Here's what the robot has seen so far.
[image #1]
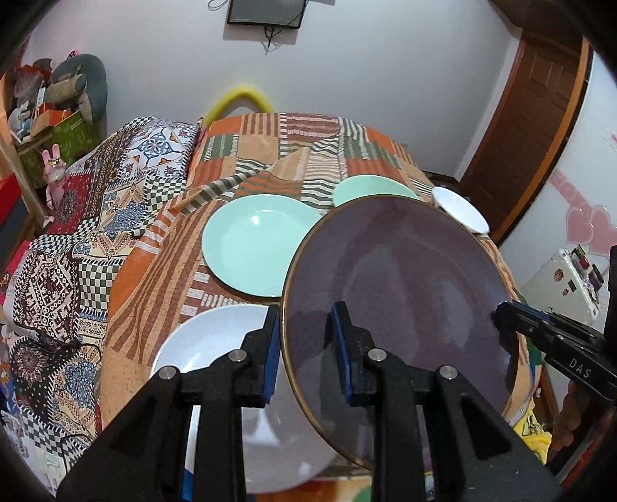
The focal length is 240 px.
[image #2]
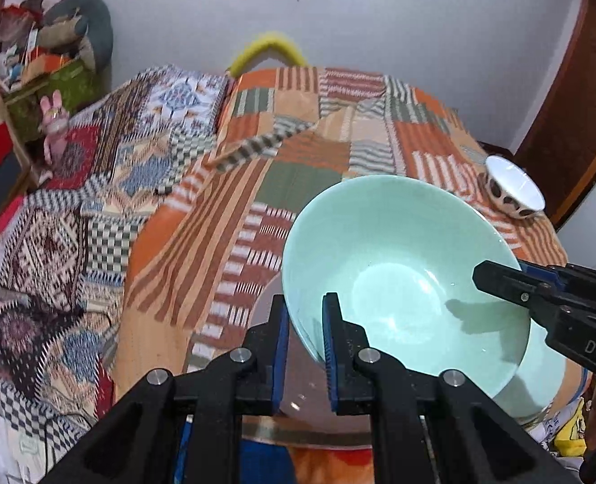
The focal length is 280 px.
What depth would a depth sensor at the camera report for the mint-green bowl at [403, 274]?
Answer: 6.9 in
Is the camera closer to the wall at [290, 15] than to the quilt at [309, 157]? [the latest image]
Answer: No
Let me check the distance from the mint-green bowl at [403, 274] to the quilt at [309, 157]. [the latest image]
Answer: 11.8 in
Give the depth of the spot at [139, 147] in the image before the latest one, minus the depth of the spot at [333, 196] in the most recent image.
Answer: 12.5 in
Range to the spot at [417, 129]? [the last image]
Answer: 22.0 in
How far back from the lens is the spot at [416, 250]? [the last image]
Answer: 7.0 in
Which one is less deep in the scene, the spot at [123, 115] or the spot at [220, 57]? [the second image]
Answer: The spot at [123, 115]
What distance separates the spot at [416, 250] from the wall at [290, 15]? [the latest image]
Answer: 55.9 in
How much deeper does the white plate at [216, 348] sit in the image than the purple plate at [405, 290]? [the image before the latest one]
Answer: 2.4 in
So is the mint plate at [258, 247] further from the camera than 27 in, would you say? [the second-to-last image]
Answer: No
